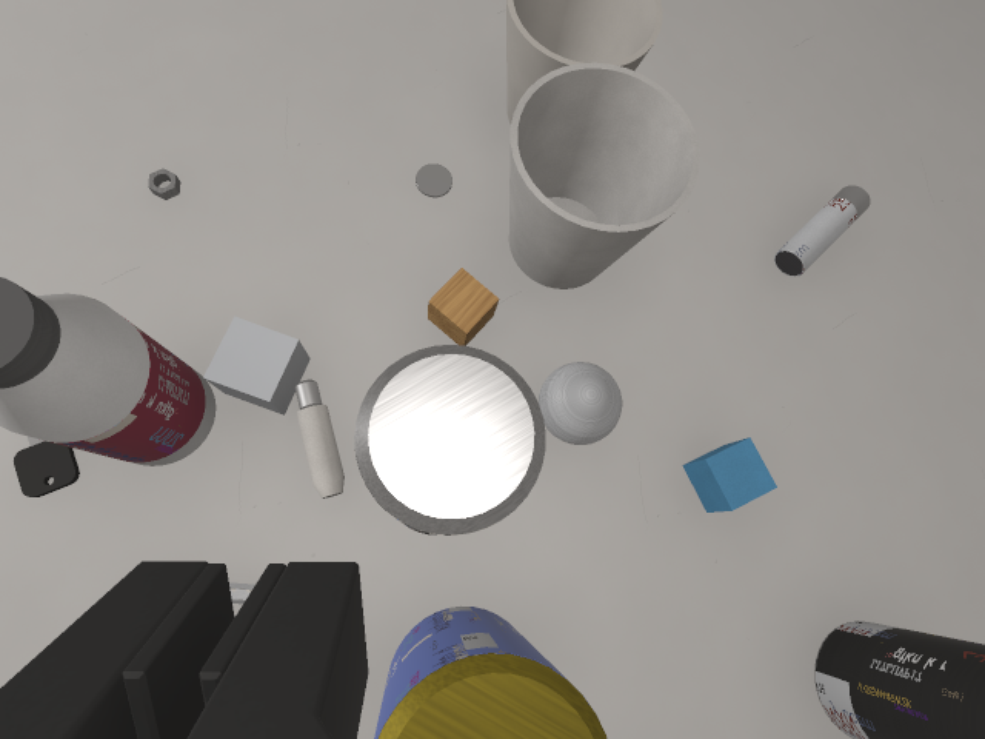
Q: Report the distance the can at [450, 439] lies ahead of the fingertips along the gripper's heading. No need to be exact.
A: 3 inches
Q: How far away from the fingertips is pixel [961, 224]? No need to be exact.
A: 18 inches
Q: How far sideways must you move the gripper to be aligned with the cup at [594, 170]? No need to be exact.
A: 3 inches right
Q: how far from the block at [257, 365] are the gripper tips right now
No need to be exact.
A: 8 inches
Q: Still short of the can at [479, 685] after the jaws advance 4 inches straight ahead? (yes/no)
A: no
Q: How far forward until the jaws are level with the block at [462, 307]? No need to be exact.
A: 9 inches
